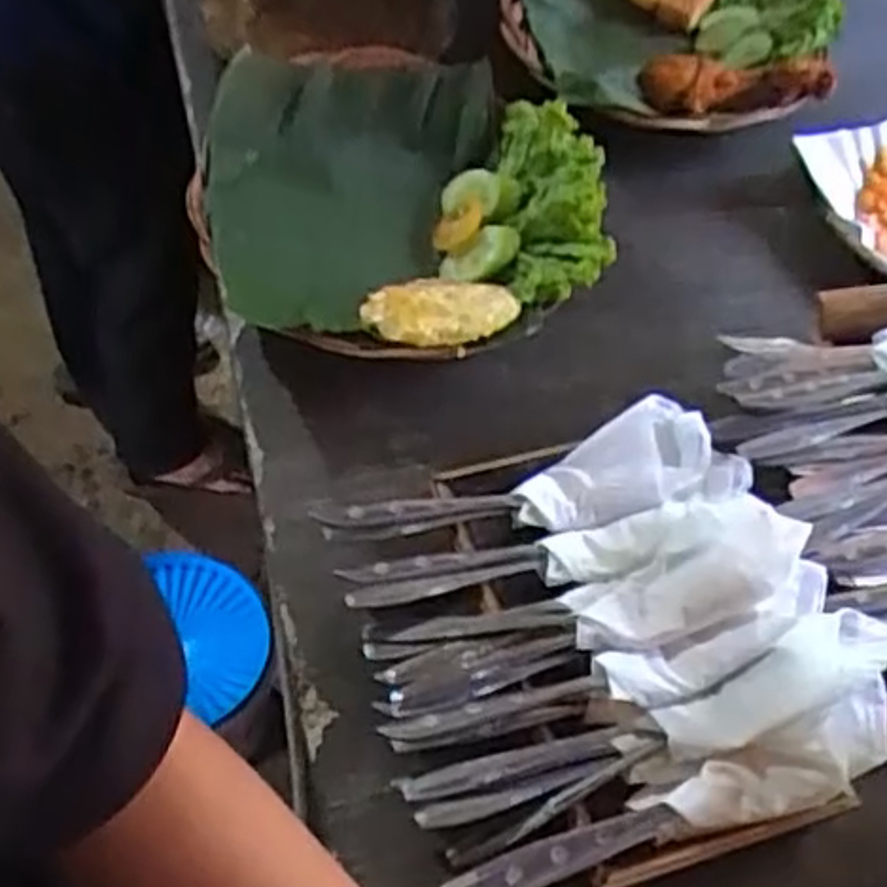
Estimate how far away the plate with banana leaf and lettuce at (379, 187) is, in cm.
67.1
